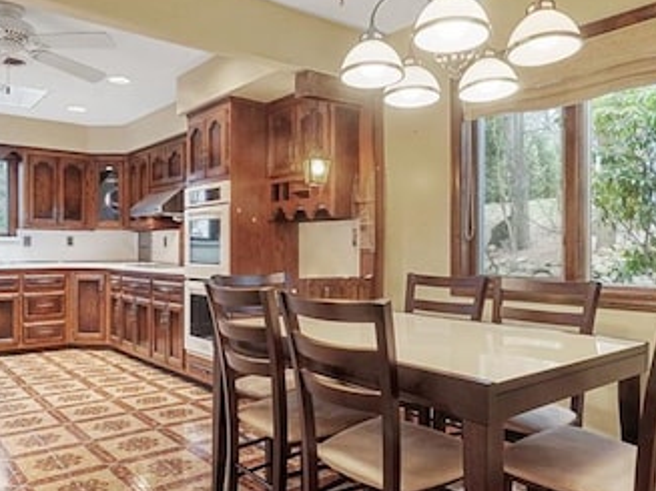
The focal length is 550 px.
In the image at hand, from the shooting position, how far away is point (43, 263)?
5966 mm

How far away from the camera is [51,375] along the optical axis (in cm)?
459

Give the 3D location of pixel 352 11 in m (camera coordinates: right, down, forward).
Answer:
(0.14, -1.38, 3.28)

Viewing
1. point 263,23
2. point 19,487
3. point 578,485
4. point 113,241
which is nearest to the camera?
point 578,485

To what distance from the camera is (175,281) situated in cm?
454

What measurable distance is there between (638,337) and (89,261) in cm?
572

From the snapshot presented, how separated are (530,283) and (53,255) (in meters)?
5.45

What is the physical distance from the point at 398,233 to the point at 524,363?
2.09 m

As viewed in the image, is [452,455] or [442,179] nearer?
[452,455]

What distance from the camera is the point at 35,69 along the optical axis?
424 cm

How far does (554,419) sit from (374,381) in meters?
0.98

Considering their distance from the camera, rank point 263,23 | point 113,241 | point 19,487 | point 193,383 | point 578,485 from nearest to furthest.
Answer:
1. point 578,485
2. point 19,487
3. point 263,23
4. point 193,383
5. point 113,241

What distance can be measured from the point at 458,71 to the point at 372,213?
59.4 inches

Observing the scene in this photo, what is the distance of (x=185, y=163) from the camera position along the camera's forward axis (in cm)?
462

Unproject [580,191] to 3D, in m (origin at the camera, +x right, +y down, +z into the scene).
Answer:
(1.26, -0.27, 2.76)

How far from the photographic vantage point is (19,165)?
592 cm

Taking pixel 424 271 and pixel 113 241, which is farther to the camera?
pixel 113 241

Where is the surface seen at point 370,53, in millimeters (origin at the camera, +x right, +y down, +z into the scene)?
(144, -649, 1881)

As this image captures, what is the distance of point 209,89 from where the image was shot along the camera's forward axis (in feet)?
13.5

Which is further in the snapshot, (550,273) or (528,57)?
(550,273)

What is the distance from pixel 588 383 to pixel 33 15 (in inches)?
135

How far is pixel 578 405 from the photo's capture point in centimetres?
218

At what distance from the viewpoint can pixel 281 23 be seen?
3198 millimetres
